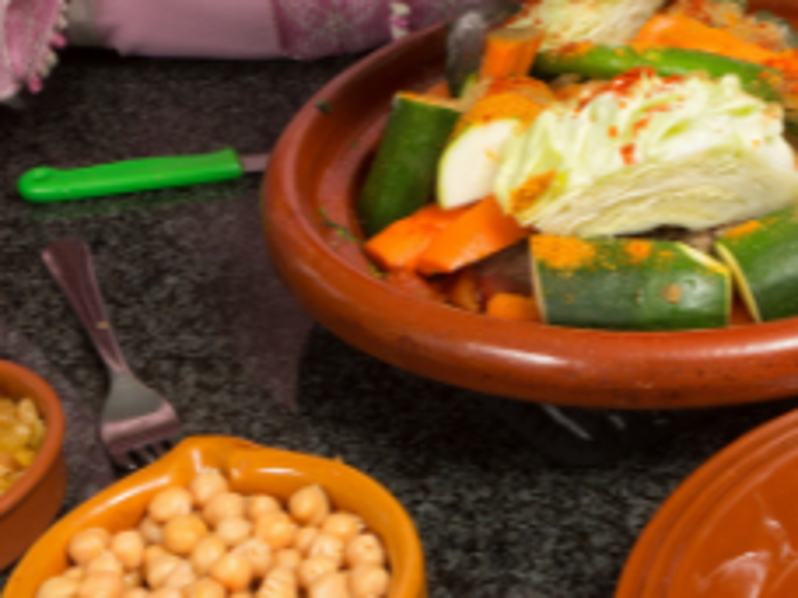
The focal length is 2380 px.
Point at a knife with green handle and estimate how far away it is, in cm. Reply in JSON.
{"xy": [141, 176], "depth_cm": 103.7}
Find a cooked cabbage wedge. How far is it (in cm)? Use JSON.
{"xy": [649, 159], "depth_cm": 87.1}
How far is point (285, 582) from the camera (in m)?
0.736
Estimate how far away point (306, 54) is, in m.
1.179
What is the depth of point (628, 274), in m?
0.844
